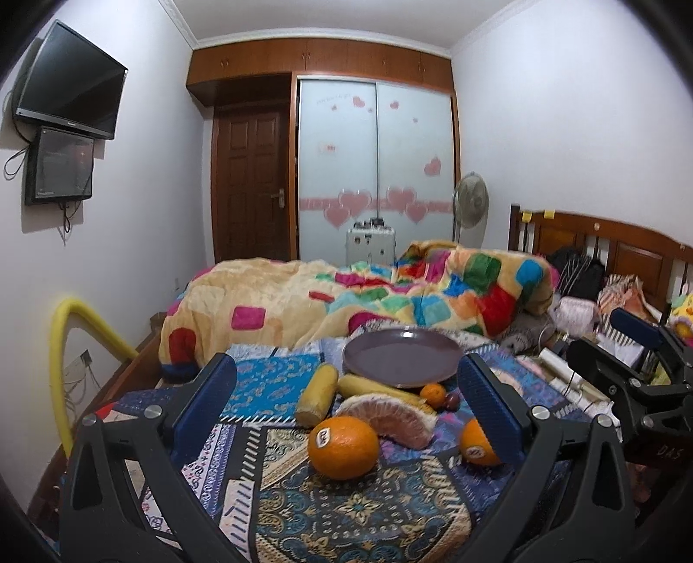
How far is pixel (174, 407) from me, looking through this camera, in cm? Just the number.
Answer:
6.7
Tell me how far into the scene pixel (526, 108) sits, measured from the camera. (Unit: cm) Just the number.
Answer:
122.0
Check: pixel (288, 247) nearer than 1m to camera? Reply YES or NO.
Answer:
NO.
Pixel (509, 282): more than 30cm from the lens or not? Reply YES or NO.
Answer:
YES.
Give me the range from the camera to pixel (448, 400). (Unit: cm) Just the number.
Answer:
29.0
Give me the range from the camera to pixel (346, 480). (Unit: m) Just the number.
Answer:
0.199
